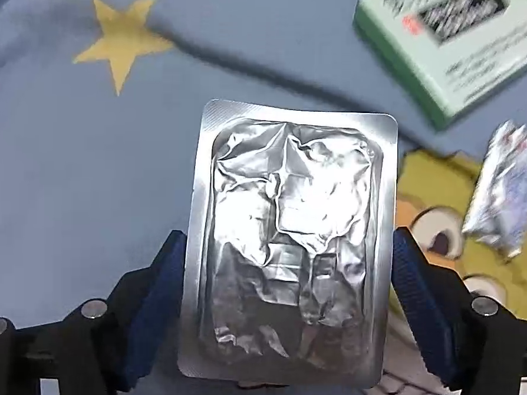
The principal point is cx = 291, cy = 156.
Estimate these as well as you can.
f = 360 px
xyz of the silver medicine sachet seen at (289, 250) relative to the camera, in cm, axes x right, y down, z forward. Answer: (0.0, 3.0, 10.5)
